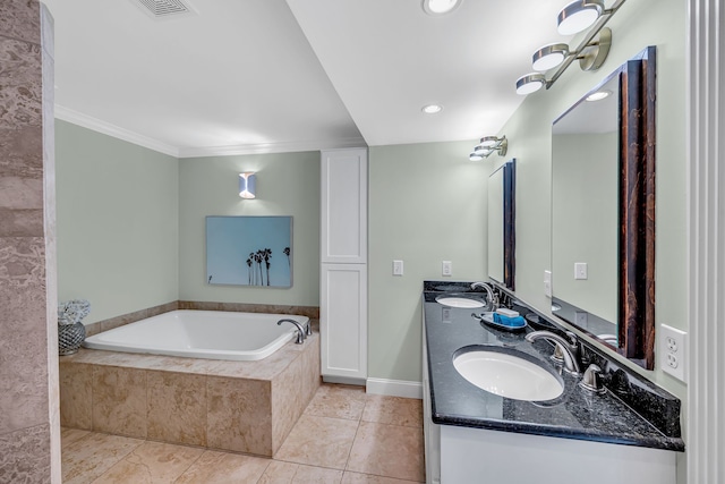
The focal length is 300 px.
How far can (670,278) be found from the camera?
2.64 feet

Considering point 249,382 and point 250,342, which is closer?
point 249,382

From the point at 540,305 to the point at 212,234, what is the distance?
10.9ft

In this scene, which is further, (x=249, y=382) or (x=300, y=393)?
(x=300, y=393)

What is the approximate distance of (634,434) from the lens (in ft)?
2.59

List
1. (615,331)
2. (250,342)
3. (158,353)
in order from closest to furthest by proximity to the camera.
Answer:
(615,331), (158,353), (250,342)

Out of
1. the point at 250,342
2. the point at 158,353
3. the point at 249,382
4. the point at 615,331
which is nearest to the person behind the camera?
the point at 615,331

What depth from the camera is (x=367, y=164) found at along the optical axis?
9.18 feet

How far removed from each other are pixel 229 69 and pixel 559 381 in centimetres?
231

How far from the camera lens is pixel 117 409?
7.09ft

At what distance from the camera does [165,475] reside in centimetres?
182

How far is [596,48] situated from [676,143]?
531 mm

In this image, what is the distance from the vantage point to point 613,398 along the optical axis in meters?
0.97

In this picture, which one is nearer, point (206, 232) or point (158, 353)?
point (158, 353)

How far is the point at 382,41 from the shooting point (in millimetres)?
1282

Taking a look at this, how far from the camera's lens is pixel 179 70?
1865 millimetres

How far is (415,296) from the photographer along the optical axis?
2707 mm

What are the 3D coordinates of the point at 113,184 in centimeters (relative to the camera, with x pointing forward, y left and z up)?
(287, 236, 55)

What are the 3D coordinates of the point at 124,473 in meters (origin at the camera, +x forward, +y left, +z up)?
(1.84, 1.45, -1.41)

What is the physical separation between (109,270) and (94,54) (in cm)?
193

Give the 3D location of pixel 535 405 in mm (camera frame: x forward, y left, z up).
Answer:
(933, -533, -503)

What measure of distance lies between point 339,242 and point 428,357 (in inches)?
67.8

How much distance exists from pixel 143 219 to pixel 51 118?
278cm
